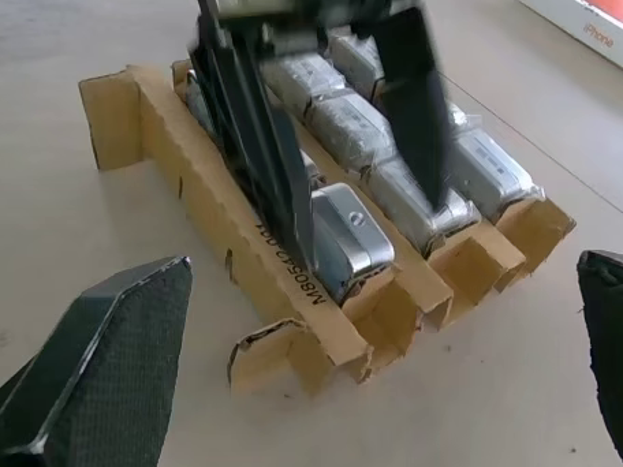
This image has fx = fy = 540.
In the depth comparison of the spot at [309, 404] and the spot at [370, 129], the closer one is the spot at [309, 404].
